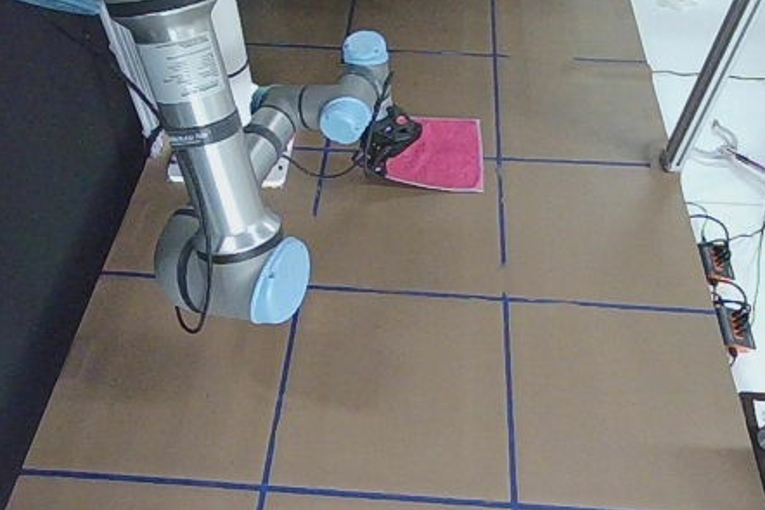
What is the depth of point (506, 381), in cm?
113.2
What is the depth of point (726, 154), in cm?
161.7
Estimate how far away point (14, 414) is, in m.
1.17
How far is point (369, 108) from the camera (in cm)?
107.9
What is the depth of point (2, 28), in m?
1.01
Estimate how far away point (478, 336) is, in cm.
118.7
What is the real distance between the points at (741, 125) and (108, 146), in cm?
159.7
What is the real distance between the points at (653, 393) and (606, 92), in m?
0.85
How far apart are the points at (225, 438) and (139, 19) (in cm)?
66.5
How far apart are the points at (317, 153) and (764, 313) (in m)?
1.03
